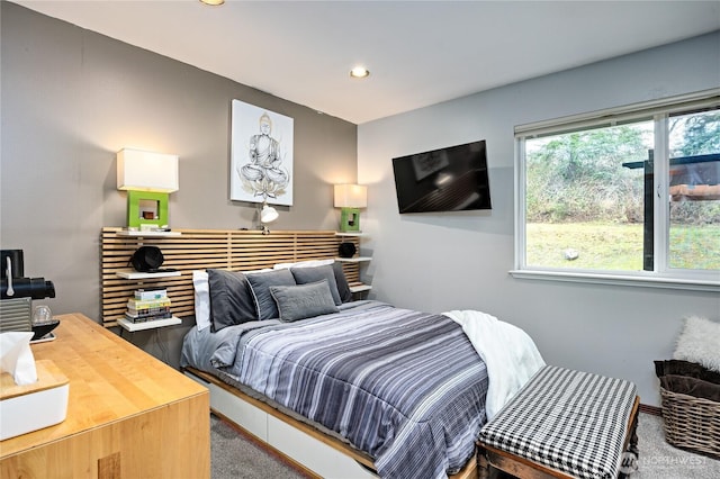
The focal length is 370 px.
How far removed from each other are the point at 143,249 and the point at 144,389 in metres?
1.67

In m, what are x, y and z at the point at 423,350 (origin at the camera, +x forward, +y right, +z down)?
(2.12, 0.36, 0.63)

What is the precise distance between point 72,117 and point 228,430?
2.29 meters

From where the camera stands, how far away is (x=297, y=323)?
271 cm

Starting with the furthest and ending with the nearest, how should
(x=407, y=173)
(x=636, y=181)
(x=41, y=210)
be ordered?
(x=407, y=173) > (x=636, y=181) > (x=41, y=210)

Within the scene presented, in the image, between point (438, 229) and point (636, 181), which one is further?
point (438, 229)

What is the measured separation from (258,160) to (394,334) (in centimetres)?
208

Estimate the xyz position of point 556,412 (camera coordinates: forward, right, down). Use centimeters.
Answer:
(175, 92, 81)

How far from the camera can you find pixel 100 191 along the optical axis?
2549mm

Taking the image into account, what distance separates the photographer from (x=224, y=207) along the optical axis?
323 cm

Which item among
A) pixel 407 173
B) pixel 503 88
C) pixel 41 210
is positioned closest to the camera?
pixel 41 210

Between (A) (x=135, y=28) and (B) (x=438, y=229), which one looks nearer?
(A) (x=135, y=28)

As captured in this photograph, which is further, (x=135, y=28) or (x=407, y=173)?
(x=407, y=173)

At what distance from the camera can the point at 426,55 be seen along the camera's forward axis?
280 cm

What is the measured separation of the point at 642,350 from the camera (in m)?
2.72

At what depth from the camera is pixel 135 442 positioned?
1.01 metres

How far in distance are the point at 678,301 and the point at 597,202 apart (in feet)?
3.00

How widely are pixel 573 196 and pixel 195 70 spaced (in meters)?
3.34

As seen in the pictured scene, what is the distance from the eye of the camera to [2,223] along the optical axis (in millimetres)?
2180

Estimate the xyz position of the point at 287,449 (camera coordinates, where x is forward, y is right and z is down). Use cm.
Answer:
(206, -40, 117)

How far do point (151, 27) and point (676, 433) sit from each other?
4.20 metres

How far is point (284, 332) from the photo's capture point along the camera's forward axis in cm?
246

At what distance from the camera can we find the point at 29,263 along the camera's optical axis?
2275 mm
